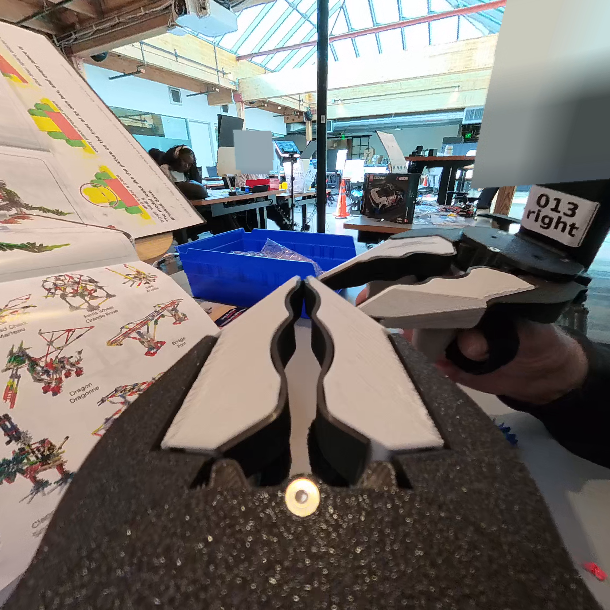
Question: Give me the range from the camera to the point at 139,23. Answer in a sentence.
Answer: The camera's distance to the point at 139,23 comes out to 182.7 inches.

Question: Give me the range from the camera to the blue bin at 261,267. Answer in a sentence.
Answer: The camera's distance to the blue bin at 261,267 comes out to 18.9 inches.

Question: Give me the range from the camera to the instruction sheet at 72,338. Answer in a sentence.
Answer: The camera's distance to the instruction sheet at 72,338 comes out to 6.8 inches.

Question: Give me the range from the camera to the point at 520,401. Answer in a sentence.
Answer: The camera's distance to the point at 520,401 comes out to 9.4 inches.

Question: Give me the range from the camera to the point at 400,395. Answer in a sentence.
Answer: The camera's distance to the point at 400,395 comes out to 2.9 inches.

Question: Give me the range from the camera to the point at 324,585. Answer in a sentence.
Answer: The camera's distance to the point at 324,585 comes out to 1.6 inches.

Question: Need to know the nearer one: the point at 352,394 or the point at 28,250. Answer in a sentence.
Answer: Of the point at 352,394 and the point at 28,250, nearest the camera position is the point at 352,394.

